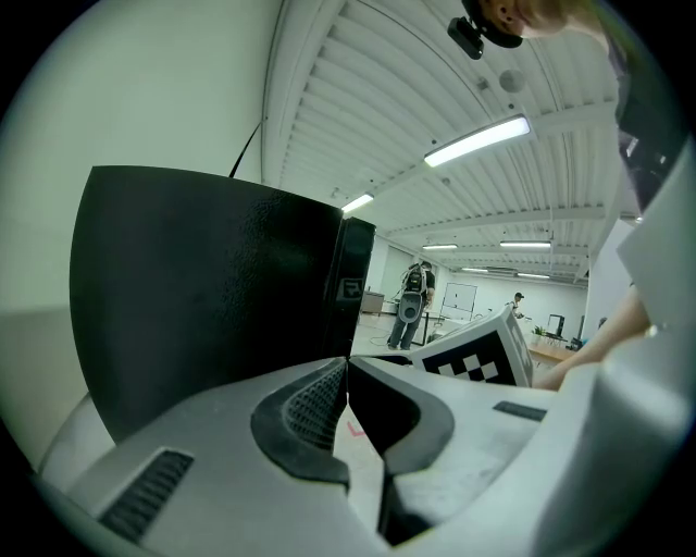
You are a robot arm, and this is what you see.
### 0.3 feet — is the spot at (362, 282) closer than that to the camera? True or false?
false

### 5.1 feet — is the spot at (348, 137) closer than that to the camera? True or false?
false

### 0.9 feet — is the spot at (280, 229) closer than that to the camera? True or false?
true

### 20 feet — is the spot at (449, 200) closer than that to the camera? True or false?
true

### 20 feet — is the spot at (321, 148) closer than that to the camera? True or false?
true

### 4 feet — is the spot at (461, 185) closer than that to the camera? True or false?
false

